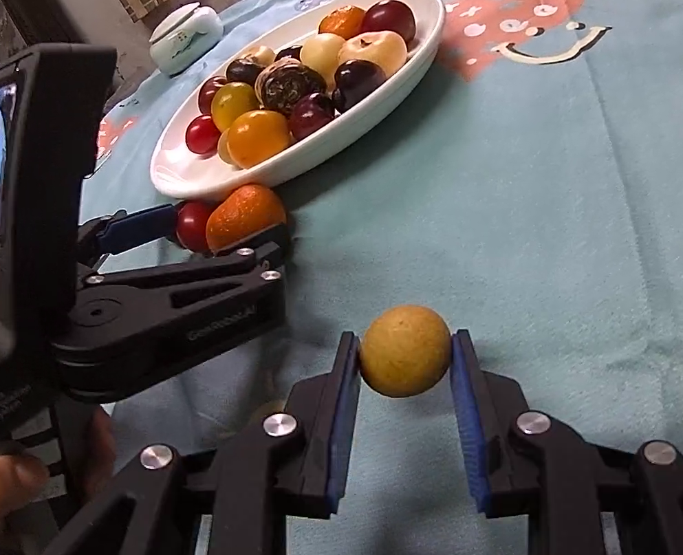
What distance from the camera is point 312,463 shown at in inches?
2.94

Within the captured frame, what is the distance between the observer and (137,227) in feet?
0.715

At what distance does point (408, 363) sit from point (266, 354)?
0.311 feet

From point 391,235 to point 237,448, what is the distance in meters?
0.133

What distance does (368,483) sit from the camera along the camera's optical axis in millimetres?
130

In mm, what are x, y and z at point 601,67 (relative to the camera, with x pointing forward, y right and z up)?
(179, 140, 115)

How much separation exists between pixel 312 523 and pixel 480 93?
229 millimetres

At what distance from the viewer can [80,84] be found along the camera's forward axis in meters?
0.090

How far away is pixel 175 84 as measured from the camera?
1.890ft

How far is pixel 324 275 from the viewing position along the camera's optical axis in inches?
7.72

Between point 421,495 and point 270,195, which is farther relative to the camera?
point 270,195

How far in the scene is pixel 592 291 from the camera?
125mm

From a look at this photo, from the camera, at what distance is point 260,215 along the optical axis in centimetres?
20.7

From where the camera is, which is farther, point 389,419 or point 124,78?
point 124,78

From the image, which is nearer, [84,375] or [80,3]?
[84,375]

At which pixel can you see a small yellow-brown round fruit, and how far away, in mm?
(405, 351), 109 mm

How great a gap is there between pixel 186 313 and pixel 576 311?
12.4cm

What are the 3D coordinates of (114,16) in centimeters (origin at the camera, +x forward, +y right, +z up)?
(127.7, -96.5, 99.2)
